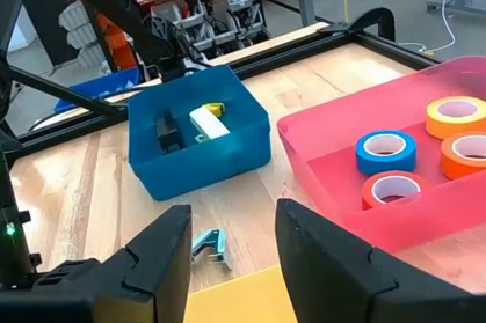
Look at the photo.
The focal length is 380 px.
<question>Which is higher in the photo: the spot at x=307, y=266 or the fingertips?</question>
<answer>In the photo, the fingertips appear higher than the spot at x=307, y=266.</answer>
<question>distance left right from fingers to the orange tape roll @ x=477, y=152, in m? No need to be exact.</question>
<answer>Should be 0.27 m to the right.</answer>
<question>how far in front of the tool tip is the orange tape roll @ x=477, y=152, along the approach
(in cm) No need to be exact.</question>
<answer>Around 25 cm to go.</answer>
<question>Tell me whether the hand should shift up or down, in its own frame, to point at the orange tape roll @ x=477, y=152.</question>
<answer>Go down.</answer>
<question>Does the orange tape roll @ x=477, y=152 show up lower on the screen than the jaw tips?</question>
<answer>No.</answer>
